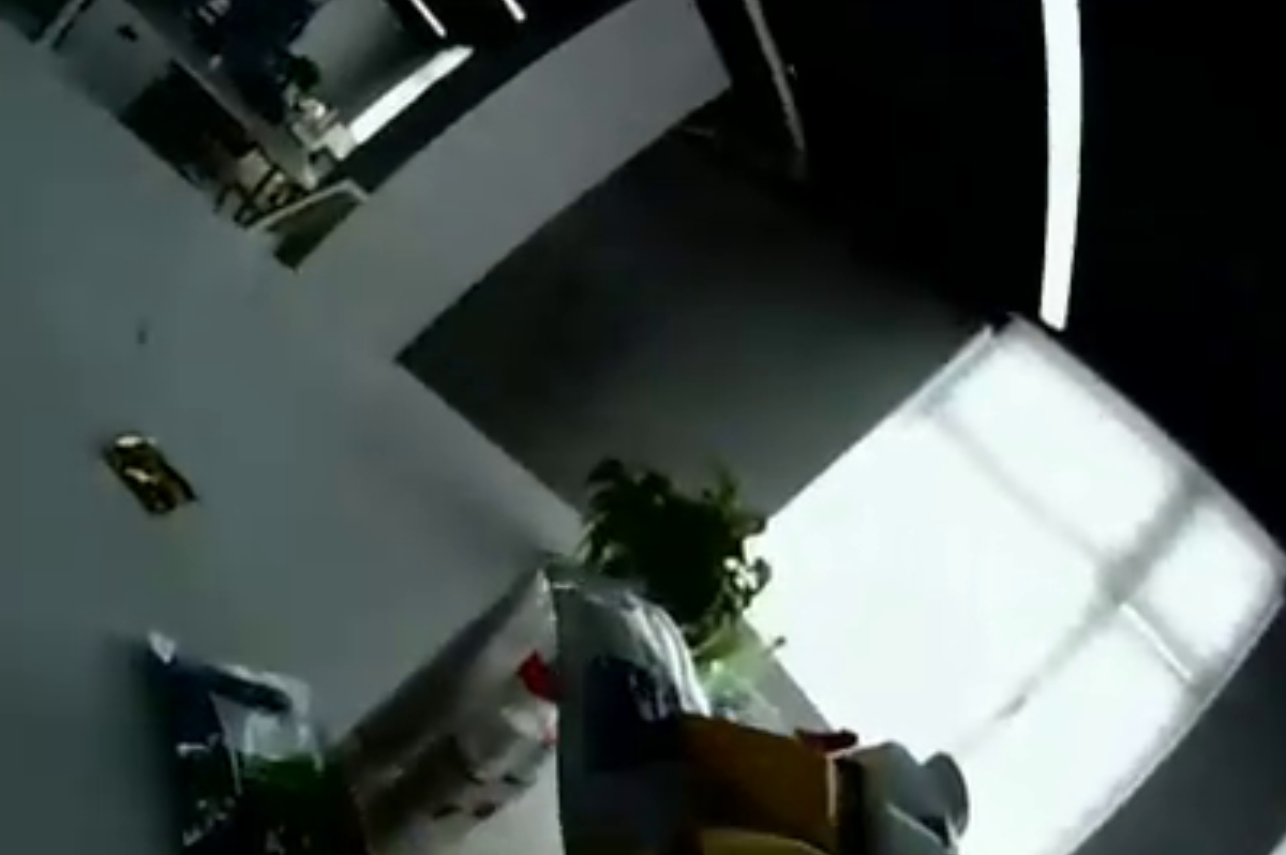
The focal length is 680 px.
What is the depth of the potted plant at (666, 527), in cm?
120.6
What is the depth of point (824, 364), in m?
2.941
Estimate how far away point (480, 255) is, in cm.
292.9
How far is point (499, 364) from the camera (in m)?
3.525
